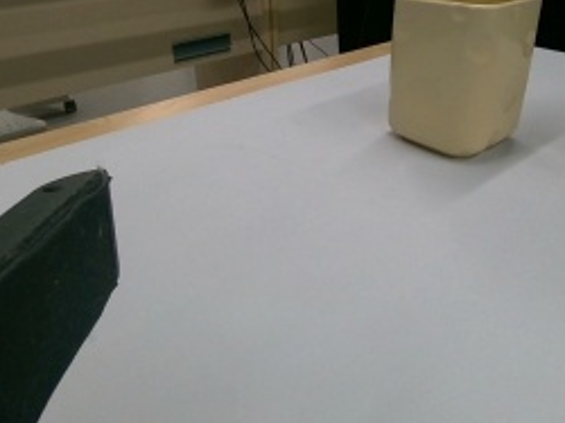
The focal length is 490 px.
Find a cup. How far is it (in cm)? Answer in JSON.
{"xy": [462, 66], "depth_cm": 32.3}
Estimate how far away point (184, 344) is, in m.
0.21
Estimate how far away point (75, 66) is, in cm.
139.5
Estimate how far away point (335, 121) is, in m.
0.43
